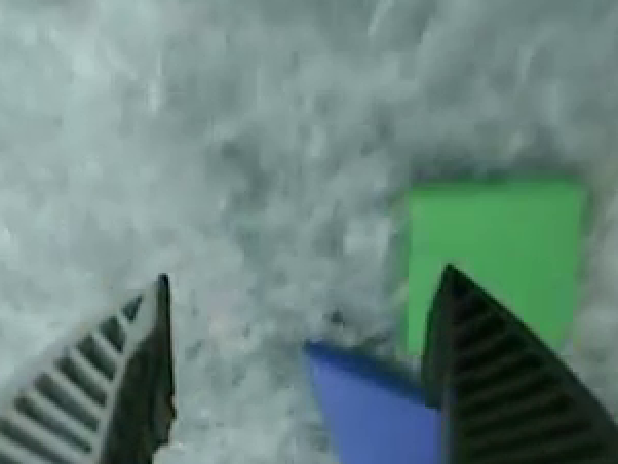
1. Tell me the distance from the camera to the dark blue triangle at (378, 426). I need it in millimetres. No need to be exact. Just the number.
201
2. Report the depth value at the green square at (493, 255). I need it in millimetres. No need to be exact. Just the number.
188
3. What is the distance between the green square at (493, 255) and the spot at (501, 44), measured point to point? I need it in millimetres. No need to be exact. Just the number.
42
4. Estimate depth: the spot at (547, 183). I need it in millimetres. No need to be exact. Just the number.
187
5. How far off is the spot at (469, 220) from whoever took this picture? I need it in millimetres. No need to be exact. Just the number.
185
